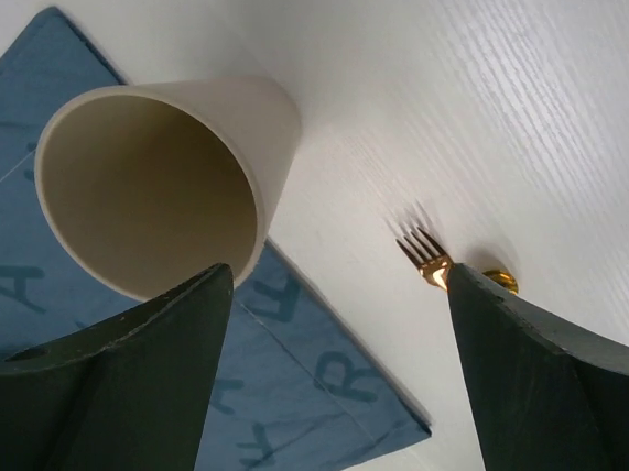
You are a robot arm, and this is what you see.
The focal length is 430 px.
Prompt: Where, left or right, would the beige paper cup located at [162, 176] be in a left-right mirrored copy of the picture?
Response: right

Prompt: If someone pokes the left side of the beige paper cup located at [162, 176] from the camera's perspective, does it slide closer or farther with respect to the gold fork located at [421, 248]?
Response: closer

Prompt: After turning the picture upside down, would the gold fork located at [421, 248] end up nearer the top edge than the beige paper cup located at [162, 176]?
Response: yes

